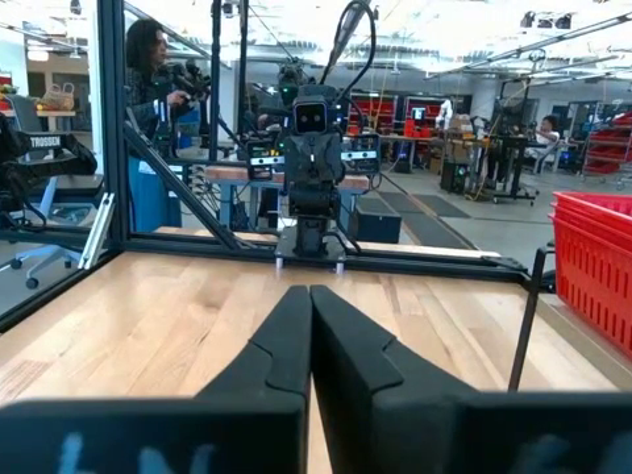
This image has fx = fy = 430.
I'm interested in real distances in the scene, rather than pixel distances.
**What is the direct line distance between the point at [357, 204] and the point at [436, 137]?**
It comes to 363 centimeters.

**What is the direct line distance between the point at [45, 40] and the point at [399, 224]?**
It comes to 453 centimeters.

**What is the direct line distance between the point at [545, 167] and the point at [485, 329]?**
It comes to 638 centimeters.

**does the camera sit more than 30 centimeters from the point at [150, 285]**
yep

